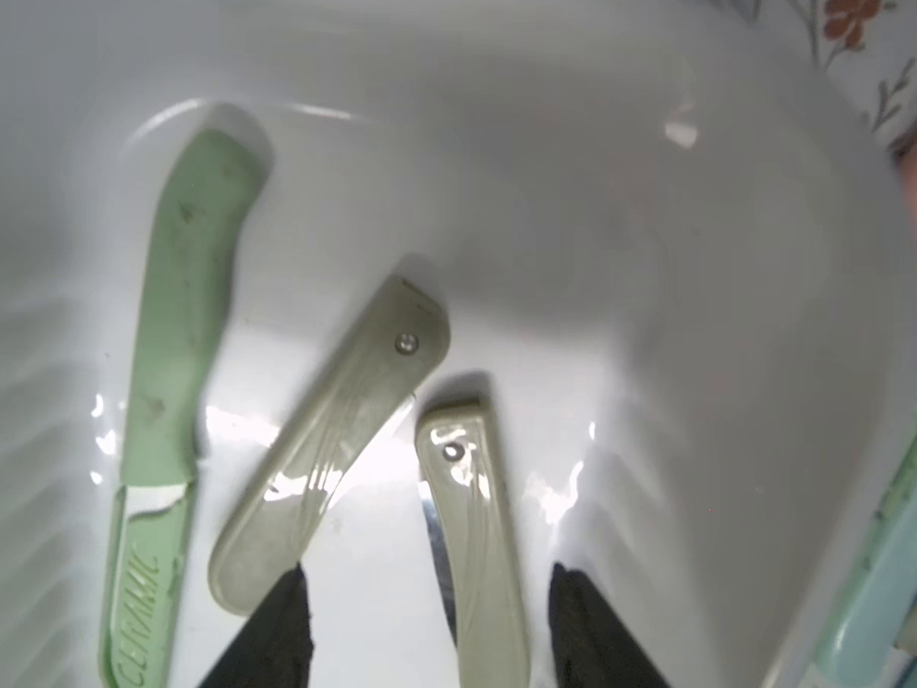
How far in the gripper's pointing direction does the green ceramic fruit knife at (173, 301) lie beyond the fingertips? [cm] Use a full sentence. Ignoring sideways offset, the green ceramic fruit knife at (173, 301) is ahead of the fingertips along the gripper's axis by 4.6 cm.
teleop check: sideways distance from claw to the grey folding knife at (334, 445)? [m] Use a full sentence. Measured sideways from the fingers, the position of the grey folding knife at (334, 445) is 0.030 m left.
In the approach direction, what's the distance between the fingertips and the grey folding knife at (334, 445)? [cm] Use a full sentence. Counting only the direction the gripper points, the grey folding knife at (334, 445) is ahead of the jaw tips by 4.7 cm.
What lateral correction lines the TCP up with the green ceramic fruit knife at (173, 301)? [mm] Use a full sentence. The left/right gap between the gripper fingers and the green ceramic fruit knife at (173, 301) measures 64 mm left.
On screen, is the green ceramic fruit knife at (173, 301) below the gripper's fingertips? No.
